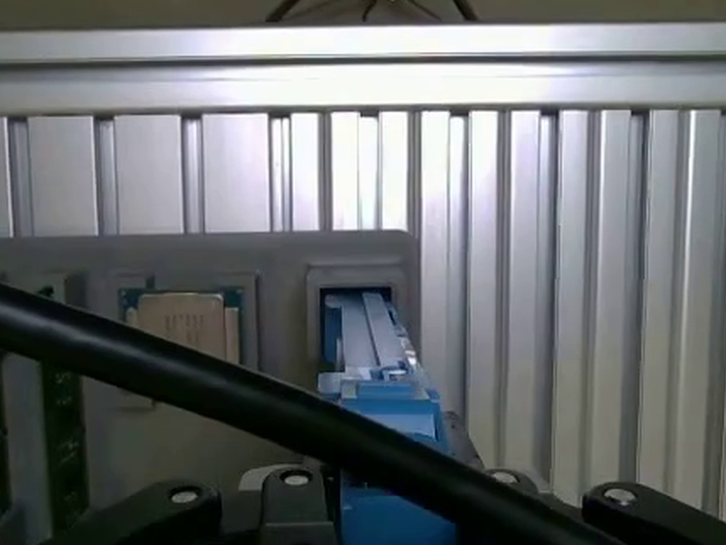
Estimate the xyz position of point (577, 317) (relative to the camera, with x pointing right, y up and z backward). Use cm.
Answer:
(9.8, -2.0, -30.9)

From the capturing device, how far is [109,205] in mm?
297

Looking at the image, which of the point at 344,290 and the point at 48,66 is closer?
the point at 344,290

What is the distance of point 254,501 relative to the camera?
11.1 cm

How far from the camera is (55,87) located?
0.289 m

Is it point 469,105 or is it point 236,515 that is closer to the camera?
point 236,515

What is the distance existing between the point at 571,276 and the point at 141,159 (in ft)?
0.660

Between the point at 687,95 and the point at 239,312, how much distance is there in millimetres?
221

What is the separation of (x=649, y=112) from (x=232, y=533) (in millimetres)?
273

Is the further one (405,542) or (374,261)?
(374,261)

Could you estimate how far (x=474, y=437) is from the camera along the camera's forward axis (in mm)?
313

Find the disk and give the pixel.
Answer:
[376,413]

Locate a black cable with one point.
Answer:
(48, 329)

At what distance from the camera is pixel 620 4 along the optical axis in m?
1.128

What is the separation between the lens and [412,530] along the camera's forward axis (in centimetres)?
11.2

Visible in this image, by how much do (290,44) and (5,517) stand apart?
247mm

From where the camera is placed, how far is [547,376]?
31.1 cm

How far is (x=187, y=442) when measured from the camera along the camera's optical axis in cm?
30.2

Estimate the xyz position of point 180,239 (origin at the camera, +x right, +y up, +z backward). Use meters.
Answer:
(-0.081, 0.015, -0.292)
